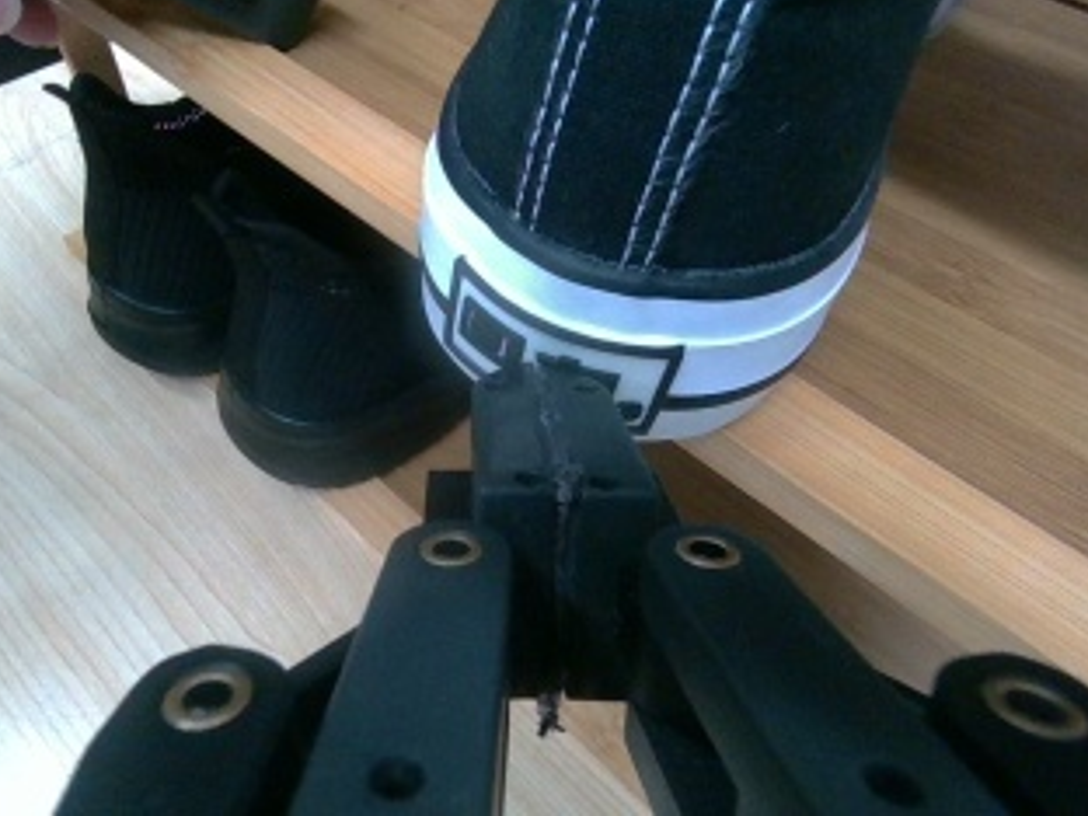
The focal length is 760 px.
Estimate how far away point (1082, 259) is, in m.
0.154
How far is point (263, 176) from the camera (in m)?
0.249
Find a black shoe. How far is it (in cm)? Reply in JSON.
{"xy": [653, 162], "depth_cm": 10.9}
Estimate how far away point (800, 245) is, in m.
0.114
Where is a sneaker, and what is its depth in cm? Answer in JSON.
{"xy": [158, 144], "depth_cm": 27.7}
